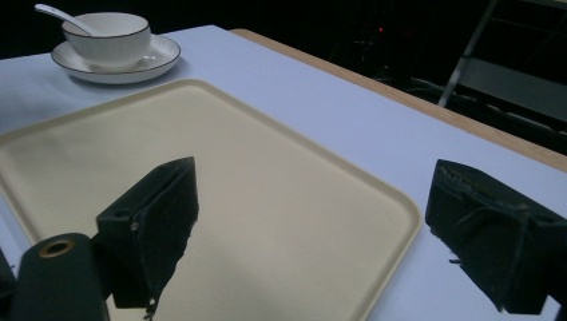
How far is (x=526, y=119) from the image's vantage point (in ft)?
5.99

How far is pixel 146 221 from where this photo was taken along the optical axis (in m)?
0.07

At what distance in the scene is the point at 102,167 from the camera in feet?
0.96

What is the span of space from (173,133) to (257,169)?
117 millimetres

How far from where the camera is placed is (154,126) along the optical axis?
357mm

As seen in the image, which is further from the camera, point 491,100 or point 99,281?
point 491,100

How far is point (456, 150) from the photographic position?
39.1 centimetres

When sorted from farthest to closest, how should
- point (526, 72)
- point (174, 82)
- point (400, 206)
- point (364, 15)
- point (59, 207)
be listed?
point (364, 15) → point (526, 72) → point (174, 82) → point (400, 206) → point (59, 207)

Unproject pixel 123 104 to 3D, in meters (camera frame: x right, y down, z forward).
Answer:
(-0.211, -0.073, 0.382)

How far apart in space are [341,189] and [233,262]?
5.38 inches

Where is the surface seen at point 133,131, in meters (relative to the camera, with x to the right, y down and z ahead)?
(-0.179, -0.034, 0.345)

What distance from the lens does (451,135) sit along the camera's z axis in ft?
1.38

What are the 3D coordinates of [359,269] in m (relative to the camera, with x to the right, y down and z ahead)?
(0.062, 0.089, 0.237)

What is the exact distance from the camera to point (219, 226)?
255mm

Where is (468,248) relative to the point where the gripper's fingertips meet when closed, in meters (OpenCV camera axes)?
(0.036, 0.015, -0.042)

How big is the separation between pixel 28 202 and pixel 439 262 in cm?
36.2

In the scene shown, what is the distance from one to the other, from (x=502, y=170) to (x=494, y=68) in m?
1.46

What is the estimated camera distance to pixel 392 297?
0.22 metres

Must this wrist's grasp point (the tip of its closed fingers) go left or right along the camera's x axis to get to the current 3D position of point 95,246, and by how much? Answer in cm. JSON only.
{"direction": "left", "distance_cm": 5.1}

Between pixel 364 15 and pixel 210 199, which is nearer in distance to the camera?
pixel 210 199

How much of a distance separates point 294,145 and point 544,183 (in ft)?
1.02

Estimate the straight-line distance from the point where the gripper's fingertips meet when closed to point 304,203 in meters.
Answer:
0.18

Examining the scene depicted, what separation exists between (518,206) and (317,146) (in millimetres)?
287

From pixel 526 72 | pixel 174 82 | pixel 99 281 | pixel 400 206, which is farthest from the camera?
pixel 526 72

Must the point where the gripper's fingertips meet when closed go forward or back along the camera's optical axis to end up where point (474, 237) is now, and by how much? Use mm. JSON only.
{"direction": "back", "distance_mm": 44}

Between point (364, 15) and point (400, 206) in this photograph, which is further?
point (364, 15)

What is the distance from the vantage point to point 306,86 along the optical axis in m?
0.49
